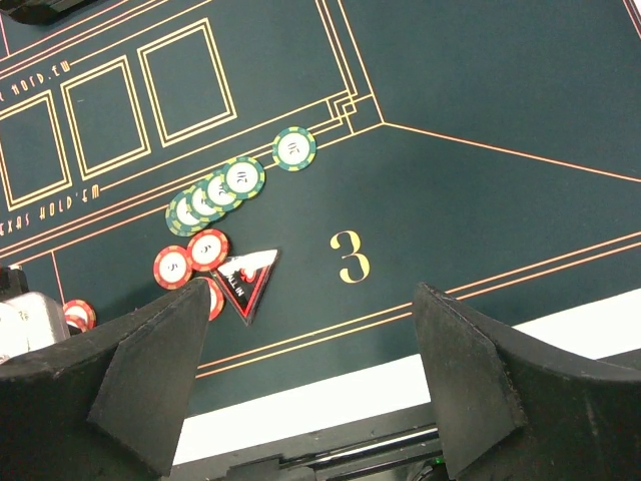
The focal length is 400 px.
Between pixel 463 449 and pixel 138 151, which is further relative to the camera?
pixel 138 151

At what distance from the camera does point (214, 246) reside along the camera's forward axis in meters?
0.348

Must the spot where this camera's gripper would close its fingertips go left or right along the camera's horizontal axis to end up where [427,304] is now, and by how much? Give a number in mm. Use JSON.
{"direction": "right", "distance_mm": 39}

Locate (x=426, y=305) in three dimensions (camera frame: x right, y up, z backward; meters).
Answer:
(0.036, -0.022, -0.130)

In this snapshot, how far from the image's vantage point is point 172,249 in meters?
0.361

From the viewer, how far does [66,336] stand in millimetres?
206

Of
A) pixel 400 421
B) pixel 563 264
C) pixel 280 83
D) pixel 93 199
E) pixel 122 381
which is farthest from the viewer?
pixel 93 199

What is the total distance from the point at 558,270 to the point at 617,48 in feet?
0.593

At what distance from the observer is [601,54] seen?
1.012 feet

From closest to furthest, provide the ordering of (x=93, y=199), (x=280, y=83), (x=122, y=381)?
(x=122, y=381), (x=280, y=83), (x=93, y=199)

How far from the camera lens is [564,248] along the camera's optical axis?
303mm

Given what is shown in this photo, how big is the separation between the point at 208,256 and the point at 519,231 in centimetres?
25.8

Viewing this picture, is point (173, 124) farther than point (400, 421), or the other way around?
point (173, 124)

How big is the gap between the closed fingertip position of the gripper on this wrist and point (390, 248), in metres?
0.190

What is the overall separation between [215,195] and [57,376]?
300 millimetres

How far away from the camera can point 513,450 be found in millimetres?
74

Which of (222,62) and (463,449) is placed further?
(222,62)

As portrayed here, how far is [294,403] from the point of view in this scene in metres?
0.336

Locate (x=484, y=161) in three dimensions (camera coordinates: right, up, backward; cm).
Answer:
(13.5, 6.3, -31.9)

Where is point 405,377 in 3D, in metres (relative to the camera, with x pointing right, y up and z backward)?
(0.071, -0.113, -0.322)

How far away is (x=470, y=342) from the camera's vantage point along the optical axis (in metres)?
0.093

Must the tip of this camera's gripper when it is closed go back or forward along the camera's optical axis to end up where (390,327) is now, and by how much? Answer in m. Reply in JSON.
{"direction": "forward", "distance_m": 0.175}

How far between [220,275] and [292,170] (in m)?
0.111

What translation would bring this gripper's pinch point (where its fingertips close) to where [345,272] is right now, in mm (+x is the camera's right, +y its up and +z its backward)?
(25, -9, -184)

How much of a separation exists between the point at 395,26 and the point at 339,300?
24.2 cm

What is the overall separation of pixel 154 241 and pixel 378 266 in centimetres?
20.8

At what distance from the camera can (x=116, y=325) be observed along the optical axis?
0.314 ft
